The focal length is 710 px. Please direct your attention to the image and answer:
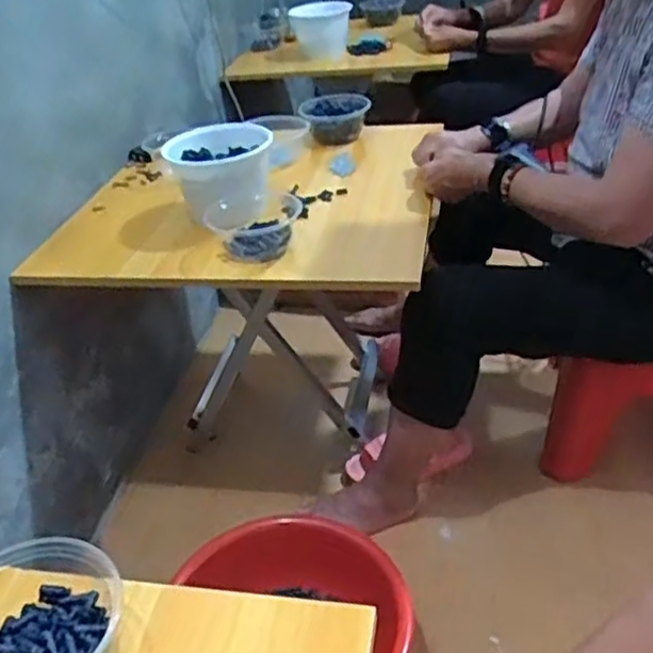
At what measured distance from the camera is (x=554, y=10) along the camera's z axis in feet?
5.879

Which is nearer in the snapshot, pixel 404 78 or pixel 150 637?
pixel 150 637

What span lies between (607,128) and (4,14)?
0.931m

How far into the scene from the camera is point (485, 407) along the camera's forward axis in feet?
4.853

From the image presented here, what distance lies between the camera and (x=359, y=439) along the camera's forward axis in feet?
4.356

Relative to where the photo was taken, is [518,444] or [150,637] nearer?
[150,637]

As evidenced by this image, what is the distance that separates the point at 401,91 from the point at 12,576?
170.4cm

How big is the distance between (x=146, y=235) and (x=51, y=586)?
68.8 cm

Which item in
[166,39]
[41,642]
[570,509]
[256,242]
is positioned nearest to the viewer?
[41,642]

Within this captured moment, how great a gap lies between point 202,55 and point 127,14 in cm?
38.1

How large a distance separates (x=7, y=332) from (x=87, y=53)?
1.740ft

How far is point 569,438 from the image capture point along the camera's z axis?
1.221 m

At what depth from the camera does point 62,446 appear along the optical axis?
1126 mm

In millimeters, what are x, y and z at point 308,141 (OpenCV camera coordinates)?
(-33, -337, 1304)

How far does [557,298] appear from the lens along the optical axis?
1.029 metres

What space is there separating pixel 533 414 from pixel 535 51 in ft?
2.972

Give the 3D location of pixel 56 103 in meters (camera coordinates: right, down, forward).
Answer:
(-0.475, -0.392, 1.252)

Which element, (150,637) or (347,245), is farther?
(347,245)

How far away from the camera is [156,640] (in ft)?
1.718

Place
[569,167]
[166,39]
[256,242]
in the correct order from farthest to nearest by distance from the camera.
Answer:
[166,39] > [569,167] > [256,242]

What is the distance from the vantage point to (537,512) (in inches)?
48.54

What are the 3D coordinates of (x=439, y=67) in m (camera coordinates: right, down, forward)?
(0.279, -0.641, 1.788)

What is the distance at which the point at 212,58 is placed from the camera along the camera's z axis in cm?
170.8
